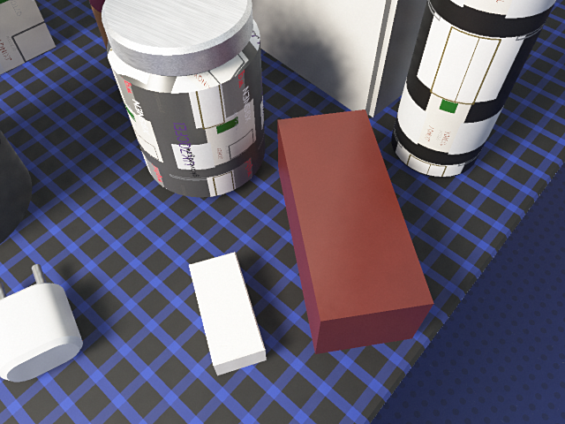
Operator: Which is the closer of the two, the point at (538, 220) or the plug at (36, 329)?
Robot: The plug at (36, 329).
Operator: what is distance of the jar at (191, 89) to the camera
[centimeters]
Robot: Approx. 21.8 centimetres.
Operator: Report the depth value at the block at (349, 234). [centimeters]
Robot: Approx. 22.7 centimetres.
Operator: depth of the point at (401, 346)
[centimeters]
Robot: Approx. 24.2 centimetres.
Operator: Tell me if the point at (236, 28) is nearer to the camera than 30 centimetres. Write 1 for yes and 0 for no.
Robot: 1
